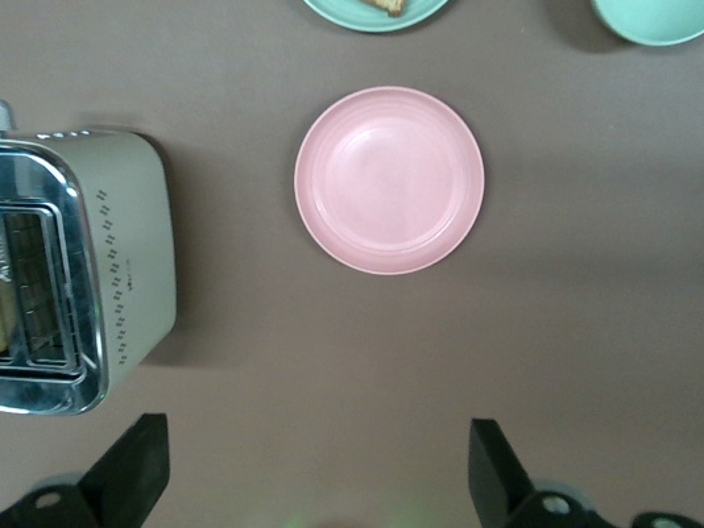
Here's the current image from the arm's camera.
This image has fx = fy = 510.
> Looking at the wrist feed, should the fingers be moved up or down to point at the pink plate at <389, 179>?
up
> Give me the range from the camera to the pink plate at <389, 179>. A rough figure will do.
555 mm
> side-to-side offset of the pink plate at <389, 179> from fingertips
A rough figure will do.
50 mm to the right
